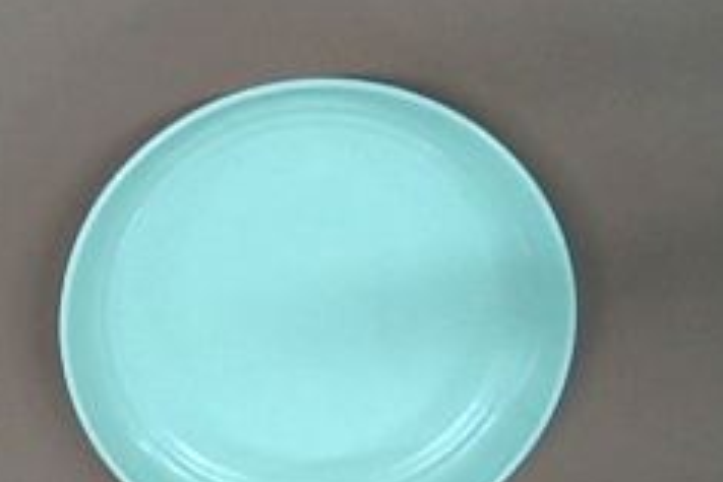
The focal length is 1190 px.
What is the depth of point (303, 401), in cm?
48.9
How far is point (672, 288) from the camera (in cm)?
47.6
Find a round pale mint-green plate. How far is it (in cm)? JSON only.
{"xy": [321, 291], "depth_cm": 47.2}
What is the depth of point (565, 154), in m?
0.46
